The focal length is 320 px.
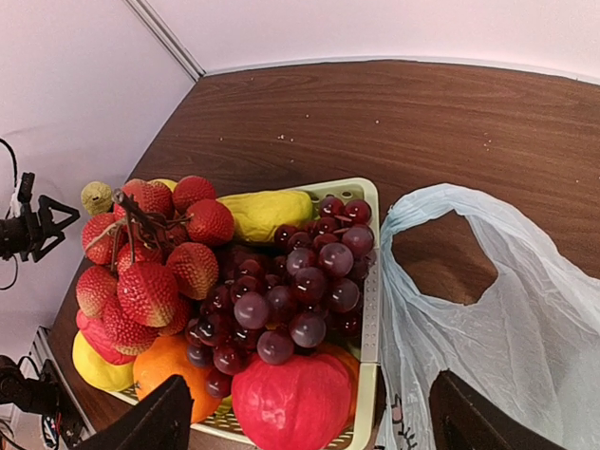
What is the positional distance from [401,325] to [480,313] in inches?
2.33

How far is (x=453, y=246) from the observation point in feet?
0.912

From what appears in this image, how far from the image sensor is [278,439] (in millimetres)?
155

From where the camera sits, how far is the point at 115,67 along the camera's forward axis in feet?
1.889

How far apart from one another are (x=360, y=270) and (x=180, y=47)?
729mm

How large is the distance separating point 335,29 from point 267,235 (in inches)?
15.66

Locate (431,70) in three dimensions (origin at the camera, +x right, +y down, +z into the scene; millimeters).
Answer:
(186, -219, 394)

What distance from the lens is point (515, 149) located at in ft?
0.949

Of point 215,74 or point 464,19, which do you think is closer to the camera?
point 464,19

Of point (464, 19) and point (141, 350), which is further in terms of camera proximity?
point (464, 19)

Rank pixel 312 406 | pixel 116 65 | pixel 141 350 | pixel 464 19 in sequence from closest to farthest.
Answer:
pixel 312 406
pixel 141 350
pixel 464 19
pixel 116 65

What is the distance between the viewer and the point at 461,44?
0.371 m

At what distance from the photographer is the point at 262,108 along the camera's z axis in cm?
51.0

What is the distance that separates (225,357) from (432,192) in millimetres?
166

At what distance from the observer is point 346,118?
0.415m

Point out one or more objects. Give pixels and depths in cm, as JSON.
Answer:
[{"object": "plastic bag", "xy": [510, 310], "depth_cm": 17.6}]

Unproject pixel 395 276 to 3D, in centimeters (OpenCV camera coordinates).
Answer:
(7.4, 4.0, 24.0)

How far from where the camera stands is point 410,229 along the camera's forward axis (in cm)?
30.5
